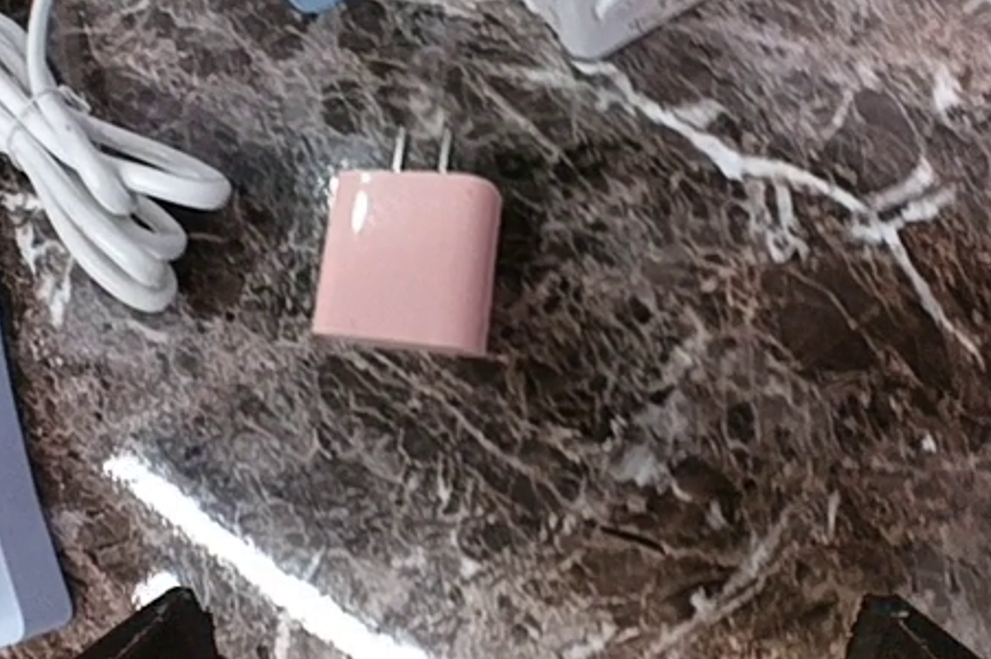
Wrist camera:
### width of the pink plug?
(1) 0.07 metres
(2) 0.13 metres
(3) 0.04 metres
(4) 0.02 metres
3

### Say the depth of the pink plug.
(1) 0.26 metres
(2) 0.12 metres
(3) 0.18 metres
3

